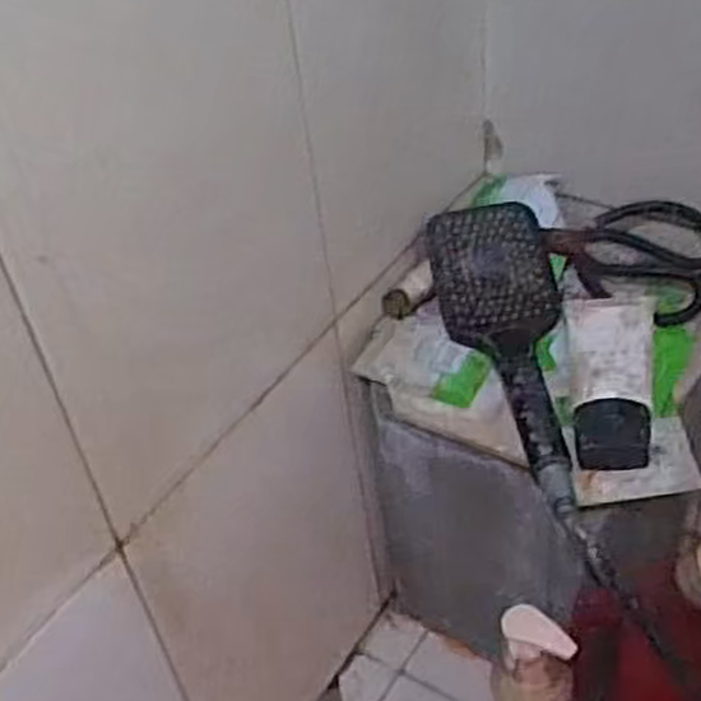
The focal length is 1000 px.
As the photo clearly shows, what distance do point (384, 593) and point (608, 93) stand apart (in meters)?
0.527

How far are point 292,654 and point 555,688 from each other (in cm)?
25.2

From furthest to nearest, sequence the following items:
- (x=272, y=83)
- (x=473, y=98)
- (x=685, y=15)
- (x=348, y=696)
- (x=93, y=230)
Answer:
1. (x=348, y=696)
2. (x=473, y=98)
3. (x=685, y=15)
4. (x=272, y=83)
5. (x=93, y=230)

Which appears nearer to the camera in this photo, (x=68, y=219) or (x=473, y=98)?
(x=68, y=219)

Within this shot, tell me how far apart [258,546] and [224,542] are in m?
0.052

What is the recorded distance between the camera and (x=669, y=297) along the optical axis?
809 mm

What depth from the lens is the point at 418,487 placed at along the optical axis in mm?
860

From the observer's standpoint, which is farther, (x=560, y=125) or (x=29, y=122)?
(x=560, y=125)

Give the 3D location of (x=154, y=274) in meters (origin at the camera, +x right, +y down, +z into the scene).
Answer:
(-0.116, -0.045, 0.598)

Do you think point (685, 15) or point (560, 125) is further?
point (560, 125)

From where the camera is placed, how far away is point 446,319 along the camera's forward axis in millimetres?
805

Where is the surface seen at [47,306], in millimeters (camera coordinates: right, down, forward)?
(-159, -23, 533)

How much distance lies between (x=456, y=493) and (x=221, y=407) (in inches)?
9.20

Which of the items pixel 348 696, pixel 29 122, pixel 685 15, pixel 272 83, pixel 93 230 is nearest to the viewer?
pixel 29 122

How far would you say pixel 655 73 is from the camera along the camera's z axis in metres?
0.789

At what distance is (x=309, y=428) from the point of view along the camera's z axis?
2.644ft

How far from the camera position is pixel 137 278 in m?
0.584

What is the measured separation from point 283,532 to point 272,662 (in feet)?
0.399

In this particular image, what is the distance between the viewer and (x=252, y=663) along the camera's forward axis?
2.719 feet

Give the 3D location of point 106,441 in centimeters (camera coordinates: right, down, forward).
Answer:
(-14.4, 5.4, 60.1)

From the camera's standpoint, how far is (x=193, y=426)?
0.676 meters

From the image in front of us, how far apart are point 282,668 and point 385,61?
1.682ft

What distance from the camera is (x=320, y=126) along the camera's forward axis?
68.9 centimetres
